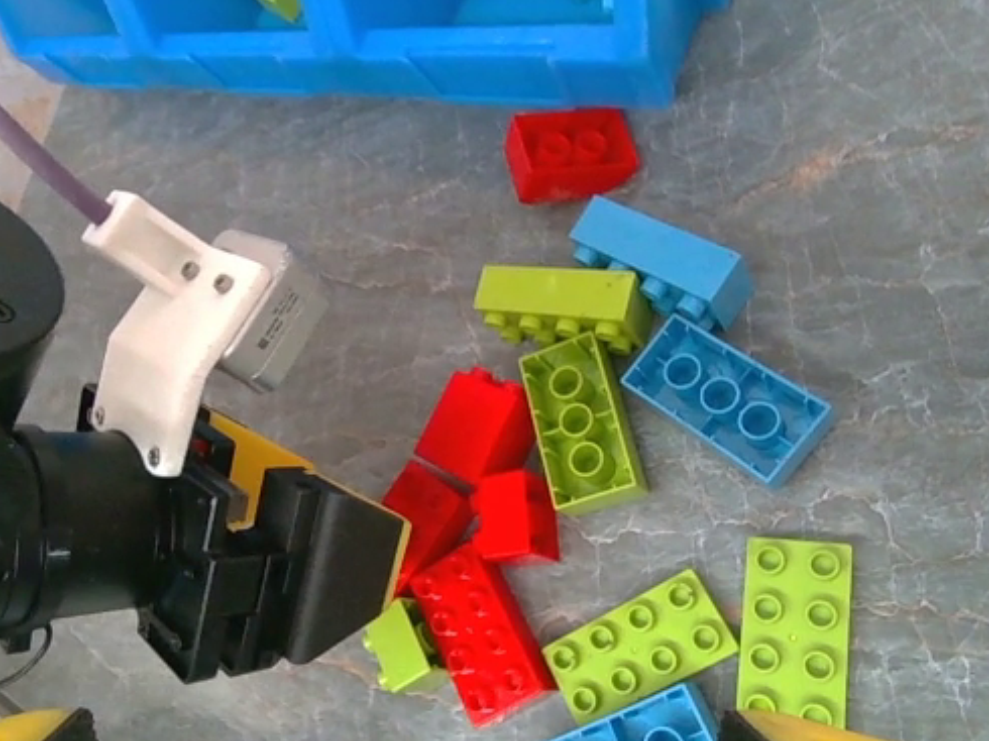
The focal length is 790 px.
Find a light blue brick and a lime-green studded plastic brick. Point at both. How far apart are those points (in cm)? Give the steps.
Light blue brick: pixel (741, 406), depth: about 27.2 cm
Lime-green studded plastic brick: pixel (669, 632), depth: about 27.5 cm
Offset across the image: about 8.3 cm
Depth offset = 27.5 - 27.2 = 0.3 cm
Distance = sqrt(offset across the image^2 + depth offset^2) = sqrt(8.3^2 + 0.3^2) = 8.3 cm
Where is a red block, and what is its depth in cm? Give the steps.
Location: (570, 154)
Edges: (508, 160), (637, 150)
Span in the image = sqrt((637 - 508)^2 + (160 - 150)^2) = 129 px
True span: about 5.4 cm
Distance = focal length * true span / span in the image = 790 * 5.4 / 129 = 33.1 cm
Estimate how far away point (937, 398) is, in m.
0.26
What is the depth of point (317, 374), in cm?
39.9
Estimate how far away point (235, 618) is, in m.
0.24
